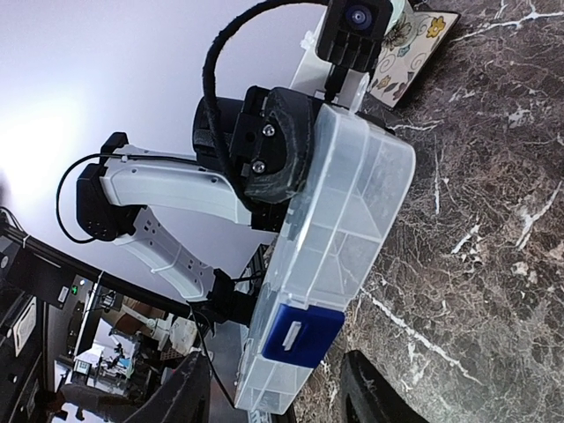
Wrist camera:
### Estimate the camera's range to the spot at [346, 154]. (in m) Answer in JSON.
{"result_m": 0.069}

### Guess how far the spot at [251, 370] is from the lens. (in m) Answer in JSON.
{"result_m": 0.095}

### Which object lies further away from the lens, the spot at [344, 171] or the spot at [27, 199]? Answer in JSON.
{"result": "spot at [27, 199]"}

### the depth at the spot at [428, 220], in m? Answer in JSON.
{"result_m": 0.309}

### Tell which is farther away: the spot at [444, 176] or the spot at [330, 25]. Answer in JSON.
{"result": "spot at [444, 176]"}

